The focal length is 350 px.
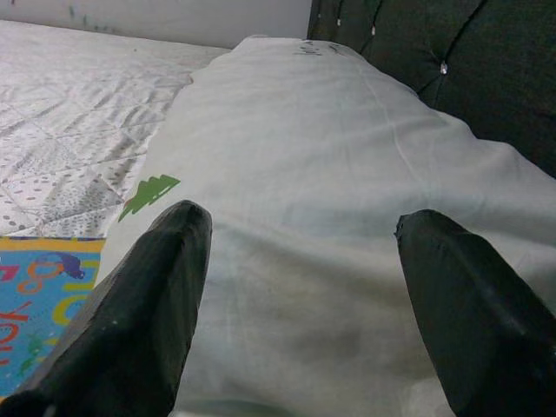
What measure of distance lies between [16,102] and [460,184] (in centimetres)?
73.9

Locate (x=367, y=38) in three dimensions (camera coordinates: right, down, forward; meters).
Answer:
(0.181, -0.332, 0.709)

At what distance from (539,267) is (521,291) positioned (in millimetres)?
146

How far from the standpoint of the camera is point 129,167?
1.630 ft

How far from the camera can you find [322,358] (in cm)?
18.2

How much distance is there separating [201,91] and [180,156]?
0.131 meters

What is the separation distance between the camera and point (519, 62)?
1.040ft

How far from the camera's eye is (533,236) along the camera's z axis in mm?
186

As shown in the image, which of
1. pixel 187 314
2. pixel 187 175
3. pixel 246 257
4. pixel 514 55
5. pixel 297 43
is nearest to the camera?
pixel 187 314

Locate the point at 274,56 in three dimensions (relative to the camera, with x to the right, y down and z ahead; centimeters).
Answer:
(-0.2, -16.9, 40.5)

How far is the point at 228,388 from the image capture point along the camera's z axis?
0.612 ft

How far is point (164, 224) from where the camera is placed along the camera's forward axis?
82 mm

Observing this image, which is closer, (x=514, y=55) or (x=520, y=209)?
(x=520, y=209)

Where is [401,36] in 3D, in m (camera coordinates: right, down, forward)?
(0.197, -0.264, 0.557)

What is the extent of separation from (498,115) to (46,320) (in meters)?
0.428

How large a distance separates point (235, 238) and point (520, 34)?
1.058 feet

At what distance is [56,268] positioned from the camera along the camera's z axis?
319 millimetres

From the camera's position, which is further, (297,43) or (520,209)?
(297,43)

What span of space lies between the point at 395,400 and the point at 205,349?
0.103m

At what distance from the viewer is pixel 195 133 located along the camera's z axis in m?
0.280

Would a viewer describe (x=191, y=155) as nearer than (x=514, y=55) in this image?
Yes

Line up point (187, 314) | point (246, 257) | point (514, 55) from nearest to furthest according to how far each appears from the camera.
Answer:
point (187, 314) → point (246, 257) → point (514, 55)

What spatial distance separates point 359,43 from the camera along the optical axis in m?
0.752
